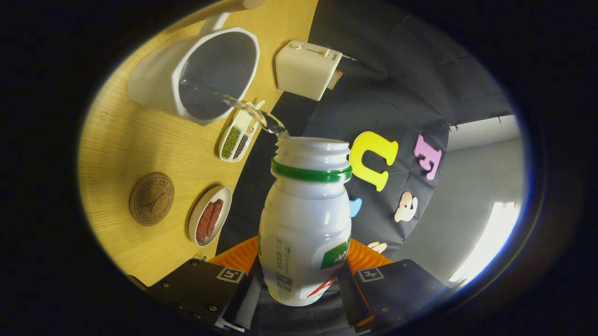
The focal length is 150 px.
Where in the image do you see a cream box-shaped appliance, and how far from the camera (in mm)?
(306, 69), 303 mm

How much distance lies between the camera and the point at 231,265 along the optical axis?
0.250 ft

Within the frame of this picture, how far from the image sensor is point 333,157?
71 millimetres

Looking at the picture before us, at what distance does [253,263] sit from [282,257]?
28mm

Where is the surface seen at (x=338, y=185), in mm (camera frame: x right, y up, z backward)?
(19, -7, -76)

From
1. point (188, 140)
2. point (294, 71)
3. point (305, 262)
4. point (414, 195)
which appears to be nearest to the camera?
point (305, 262)

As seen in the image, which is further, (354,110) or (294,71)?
(354,110)

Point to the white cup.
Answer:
(205, 75)

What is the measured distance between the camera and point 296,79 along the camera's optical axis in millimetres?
358

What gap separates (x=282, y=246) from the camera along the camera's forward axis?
7.4cm

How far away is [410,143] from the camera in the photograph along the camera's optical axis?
0.697 metres

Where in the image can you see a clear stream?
(250, 111)

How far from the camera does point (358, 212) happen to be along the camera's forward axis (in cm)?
74.4

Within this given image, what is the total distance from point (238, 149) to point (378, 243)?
0.989m

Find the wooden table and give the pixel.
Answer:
(122, 144)

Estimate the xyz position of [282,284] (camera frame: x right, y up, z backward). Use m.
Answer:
(-0.014, -0.093, -0.084)

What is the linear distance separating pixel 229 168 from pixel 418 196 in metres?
1.053

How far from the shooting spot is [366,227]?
2.525ft

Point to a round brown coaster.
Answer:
(151, 199)

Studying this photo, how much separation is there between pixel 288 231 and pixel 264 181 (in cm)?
62.8

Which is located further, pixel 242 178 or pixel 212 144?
pixel 242 178

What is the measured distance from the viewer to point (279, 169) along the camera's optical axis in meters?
0.075

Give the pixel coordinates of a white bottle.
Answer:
(306, 219)
